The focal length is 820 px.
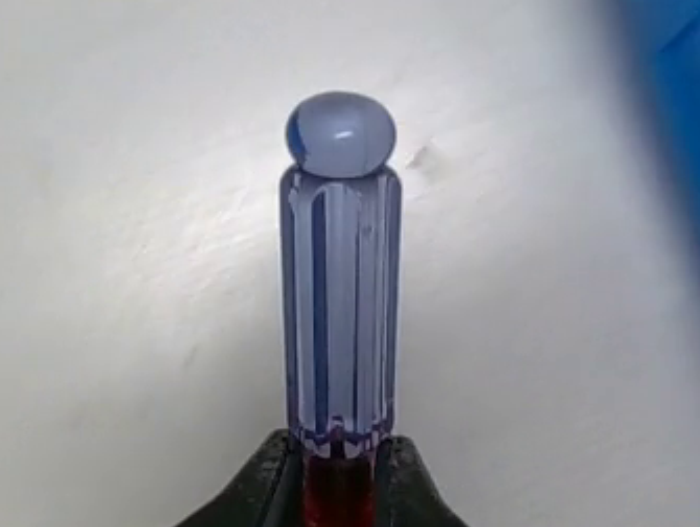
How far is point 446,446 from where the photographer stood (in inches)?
9.39

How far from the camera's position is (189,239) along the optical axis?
23.7cm

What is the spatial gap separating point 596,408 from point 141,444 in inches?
5.31

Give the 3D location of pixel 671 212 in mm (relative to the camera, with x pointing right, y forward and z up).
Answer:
(95, 242, 15)

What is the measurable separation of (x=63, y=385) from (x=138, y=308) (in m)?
0.031

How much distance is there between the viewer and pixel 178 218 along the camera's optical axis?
237 millimetres

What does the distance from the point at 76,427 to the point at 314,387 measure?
0.437 ft

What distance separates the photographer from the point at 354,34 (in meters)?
0.239

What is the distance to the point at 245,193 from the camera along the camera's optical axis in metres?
0.238

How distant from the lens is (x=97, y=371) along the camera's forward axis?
0.772ft

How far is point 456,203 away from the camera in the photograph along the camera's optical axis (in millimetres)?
240

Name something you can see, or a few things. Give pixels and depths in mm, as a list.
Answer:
- blue-handled screwdriver [341,300]: 121 mm

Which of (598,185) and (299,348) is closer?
(299,348)

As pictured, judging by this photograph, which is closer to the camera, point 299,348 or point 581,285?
point 299,348

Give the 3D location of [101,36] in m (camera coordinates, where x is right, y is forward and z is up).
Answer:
(-0.069, 0.237, 0.062)

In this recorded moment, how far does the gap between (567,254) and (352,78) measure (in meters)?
0.080

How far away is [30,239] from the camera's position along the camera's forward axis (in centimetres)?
23.5
